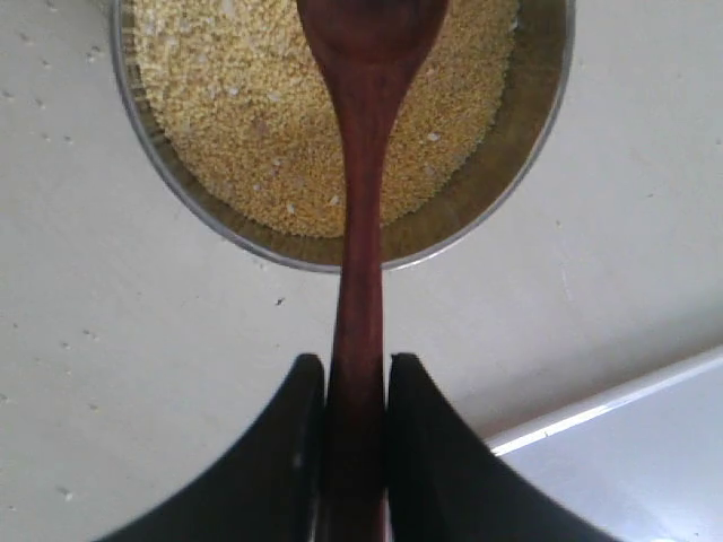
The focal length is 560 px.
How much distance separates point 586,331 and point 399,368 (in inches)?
8.91

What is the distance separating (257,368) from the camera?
0.250 metres

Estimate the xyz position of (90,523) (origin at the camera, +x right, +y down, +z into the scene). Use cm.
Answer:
(-11.7, 12.1, 24.6)

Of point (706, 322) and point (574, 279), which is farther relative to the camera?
point (706, 322)

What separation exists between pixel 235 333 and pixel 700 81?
0.256 metres

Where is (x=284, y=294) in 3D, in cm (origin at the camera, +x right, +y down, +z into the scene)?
(-3.3, 2.1, 24.4)

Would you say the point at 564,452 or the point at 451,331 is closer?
the point at 451,331

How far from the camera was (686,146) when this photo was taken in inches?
11.32

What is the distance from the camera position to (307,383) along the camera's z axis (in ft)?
0.328

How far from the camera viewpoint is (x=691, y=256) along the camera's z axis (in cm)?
30.9

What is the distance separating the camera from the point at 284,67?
0.175 m

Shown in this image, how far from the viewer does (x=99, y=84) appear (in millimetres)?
201

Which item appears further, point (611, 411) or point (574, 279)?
point (611, 411)

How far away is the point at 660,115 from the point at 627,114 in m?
0.020

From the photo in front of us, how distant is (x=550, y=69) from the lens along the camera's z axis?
186 millimetres

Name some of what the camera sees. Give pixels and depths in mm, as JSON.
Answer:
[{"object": "millet", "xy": [237, 101], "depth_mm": 175}, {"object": "bowl", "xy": [510, 186], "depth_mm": 190}, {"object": "tray", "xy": [645, 463], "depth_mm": 340}]

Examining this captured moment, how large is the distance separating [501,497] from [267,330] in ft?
0.614

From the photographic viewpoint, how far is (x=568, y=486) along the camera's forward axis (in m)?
0.326
